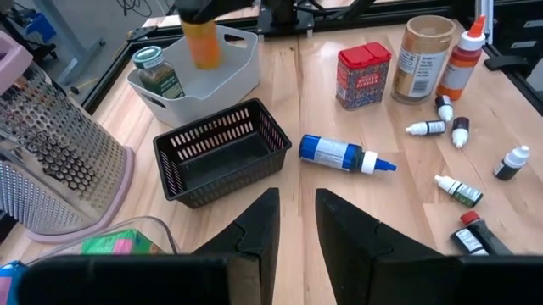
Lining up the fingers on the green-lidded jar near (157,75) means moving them 19 cm left and 3 cm up.
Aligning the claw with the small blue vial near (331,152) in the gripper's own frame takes 6 cm right and 6 cm down.
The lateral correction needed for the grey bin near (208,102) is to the left.
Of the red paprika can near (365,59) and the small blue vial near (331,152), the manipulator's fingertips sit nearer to the small blue vial.
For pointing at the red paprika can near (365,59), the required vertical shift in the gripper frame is up.
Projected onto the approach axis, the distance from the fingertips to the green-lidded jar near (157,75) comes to 34 cm.
